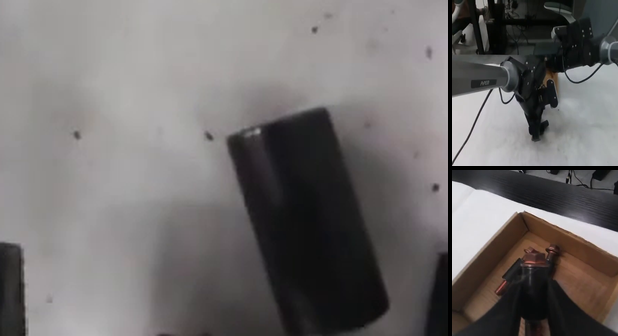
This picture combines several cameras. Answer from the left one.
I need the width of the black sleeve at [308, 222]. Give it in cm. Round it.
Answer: 2
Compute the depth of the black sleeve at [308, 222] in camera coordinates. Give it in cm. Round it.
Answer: 12
